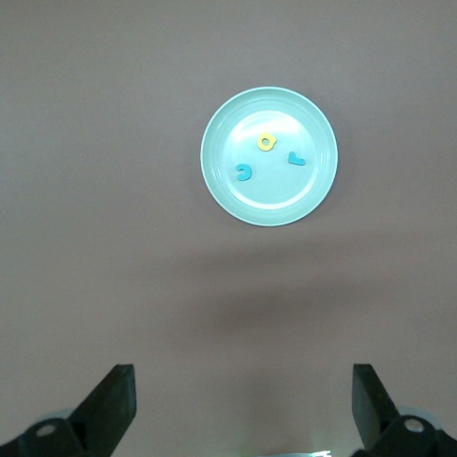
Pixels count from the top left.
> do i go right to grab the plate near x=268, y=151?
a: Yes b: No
a: Yes
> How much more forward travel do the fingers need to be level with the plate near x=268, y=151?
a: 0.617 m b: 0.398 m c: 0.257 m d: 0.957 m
b: 0.398 m
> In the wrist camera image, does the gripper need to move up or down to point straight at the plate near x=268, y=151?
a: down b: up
b: up
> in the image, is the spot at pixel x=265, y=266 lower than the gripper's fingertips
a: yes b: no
b: no
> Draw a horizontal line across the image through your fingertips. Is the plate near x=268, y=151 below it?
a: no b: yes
a: no
